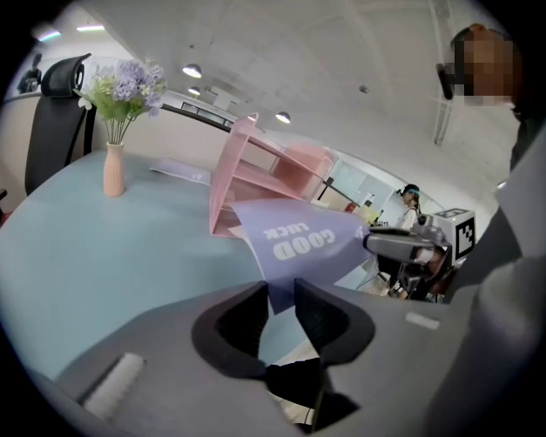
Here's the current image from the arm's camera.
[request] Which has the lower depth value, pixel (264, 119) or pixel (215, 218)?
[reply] Pixel (215, 218).
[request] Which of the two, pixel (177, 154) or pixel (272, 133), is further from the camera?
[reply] Pixel (272, 133).
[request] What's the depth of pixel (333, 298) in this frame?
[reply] 7.0 centimeters.
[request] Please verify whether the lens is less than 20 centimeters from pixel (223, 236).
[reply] No.
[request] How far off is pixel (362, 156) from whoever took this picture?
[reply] 300.9 centimeters.
